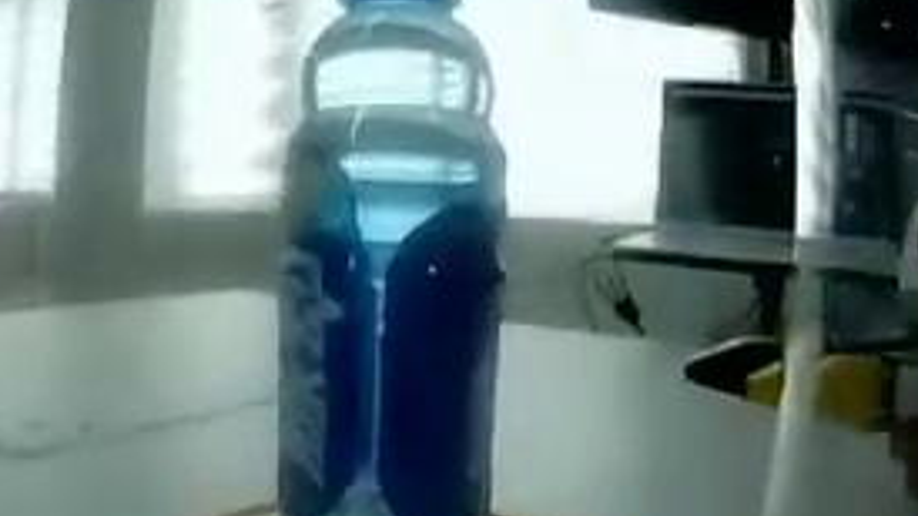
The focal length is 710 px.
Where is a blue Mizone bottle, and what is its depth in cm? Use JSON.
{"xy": [397, 162], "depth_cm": 18.8}
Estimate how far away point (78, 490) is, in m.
0.329
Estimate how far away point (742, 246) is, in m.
0.795
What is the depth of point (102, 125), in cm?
229.6
